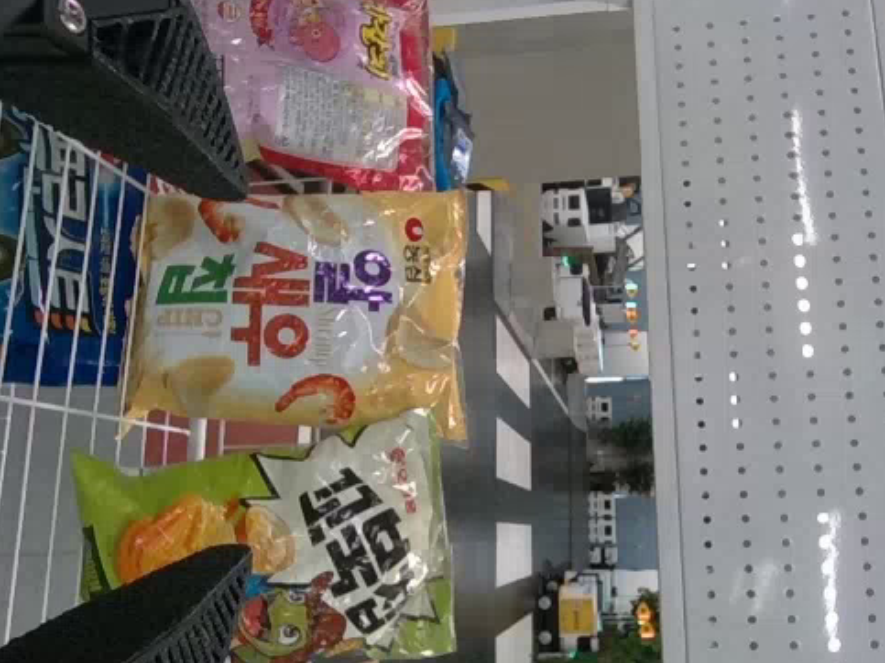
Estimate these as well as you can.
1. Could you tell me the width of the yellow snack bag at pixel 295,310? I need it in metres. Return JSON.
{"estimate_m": 0.210}
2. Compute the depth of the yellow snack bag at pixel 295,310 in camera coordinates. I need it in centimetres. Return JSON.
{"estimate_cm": 46.8}
